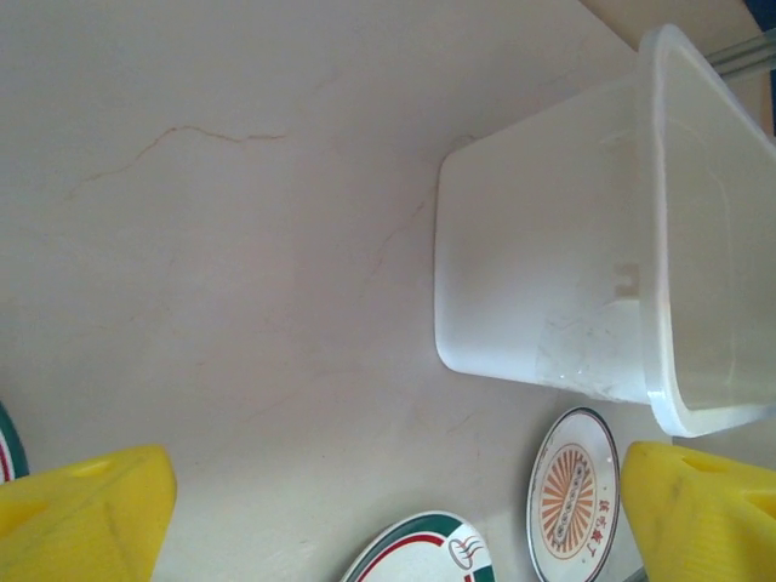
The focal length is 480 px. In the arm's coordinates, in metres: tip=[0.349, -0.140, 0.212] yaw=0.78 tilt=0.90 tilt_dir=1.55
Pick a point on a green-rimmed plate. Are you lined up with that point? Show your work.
Green-rimmed plate: pixel (12, 454)
Going straight down, the gripper lands at: (137, 399)
Offset right in the picture ≈ -0.049 m
Offset up in the picture ≈ -0.018 m
Picture right, in the arm's axes = (cos(yaw), sin(yaw)) = (cos(0.78), sin(0.78)) = (0.711, 0.703)
Picture up, in the arm's axes = (-sin(yaw), cos(yaw)) = (-0.703, 0.711)
Move = offset right × picture right + offset up × picture up = -0.049 × (0.711, 0.703) + (-0.018) × (-0.703, 0.711) = (-0.022, -0.047) m
New position = tip + move = (0.349, -0.140) + (-0.022, -0.047) = (0.327, -0.187) m
Length of the move = √((-0.022)² + (-0.047)²) = 0.052 m
Lined up (within 0.02 m)? 0.052 ≥ 0.02, so no
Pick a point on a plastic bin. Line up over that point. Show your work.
Plastic bin: pixel (604, 267)
Going straight down, the gripper lands at: (137, 399)
Offset right in the picture ≈ 0.192 m
Offset up in the picture ≈ 0.066 m
Picture right, in the arm's axes = (cos(yaw), sin(yaw)) = (cos(0.78), sin(0.78)) = (0.711, 0.703)
Picture up, in the arm's axes = (-sin(yaw), cos(yaw)) = (-0.703, 0.711)
Move = offset right × picture right + offset up × picture up = 0.192 × (0.711, 0.703) + 0.066 × (-0.703, 0.711) = (0.090, 0.182) m
New position = tip + move = (0.349, -0.140) + (0.090, 0.182) = (0.439, 0.042) m
Length of the move = √(0.090² + 0.182²) = 0.203 m
Already lined up (within 0.02 m)? 0.203 ≥ 0.02, so no
